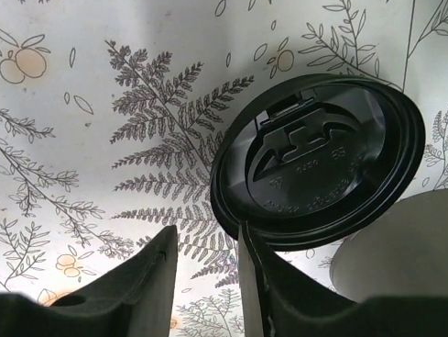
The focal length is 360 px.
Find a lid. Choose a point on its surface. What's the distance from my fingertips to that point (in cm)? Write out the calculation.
Where the fingertips would meet: pixel (207, 232), depth: about 14.9 cm
Lid: pixel (322, 153), depth: about 16.1 cm
Forward = object depth - fingertip depth = 16.1 - 14.9 = 1.2 cm
Right of the fingertips: about 5.1 cm
Down from the fingertips: about -3.3 cm
Straight-line distance = sqrt(forward^2 + right^2 + down^2) = sqrt(1.2^2 + 5.1^2 + (-3.3)^2) = 6.2 cm
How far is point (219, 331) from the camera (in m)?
0.262
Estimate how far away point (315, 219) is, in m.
0.184
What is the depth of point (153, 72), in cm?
13.1
